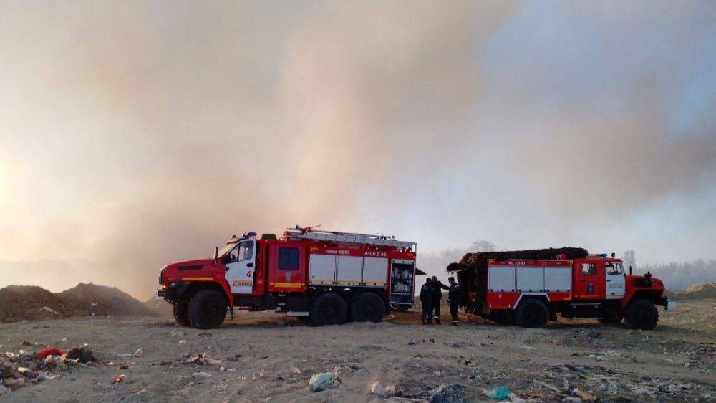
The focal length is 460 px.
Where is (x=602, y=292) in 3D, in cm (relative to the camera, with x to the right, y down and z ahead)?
(895, 334, 1688)

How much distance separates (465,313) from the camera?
18.5 m

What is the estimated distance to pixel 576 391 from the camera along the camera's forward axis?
697cm

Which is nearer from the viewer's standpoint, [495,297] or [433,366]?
[433,366]

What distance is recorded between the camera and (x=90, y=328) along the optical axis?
13.6 metres

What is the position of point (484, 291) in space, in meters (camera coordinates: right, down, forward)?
(4.63, 3.29, 16.88)

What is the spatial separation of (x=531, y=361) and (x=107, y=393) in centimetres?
806

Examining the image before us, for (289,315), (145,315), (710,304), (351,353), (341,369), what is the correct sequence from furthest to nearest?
(710,304) > (145,315) > (289,315) > (351,353) > (341,369)

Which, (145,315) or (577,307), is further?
(145,315)

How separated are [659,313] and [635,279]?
9.04 meters

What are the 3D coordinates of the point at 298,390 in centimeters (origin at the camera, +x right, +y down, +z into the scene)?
(-90, 286, 698)

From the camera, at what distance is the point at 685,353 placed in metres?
11.6

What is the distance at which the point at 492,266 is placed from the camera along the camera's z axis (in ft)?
54.8

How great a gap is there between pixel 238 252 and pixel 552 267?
11.3 meters

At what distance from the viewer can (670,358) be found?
1090cm

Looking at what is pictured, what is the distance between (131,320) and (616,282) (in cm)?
1832

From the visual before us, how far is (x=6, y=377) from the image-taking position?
675 cm

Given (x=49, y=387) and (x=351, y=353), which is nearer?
(x=49, y=387)

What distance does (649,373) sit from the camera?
9031mm

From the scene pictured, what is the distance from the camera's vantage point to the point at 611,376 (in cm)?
845

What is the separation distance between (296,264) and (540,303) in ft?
29.2

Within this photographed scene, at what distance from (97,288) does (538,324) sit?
20.6m

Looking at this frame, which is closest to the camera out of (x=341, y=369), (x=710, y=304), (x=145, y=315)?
(x=341, y=369)
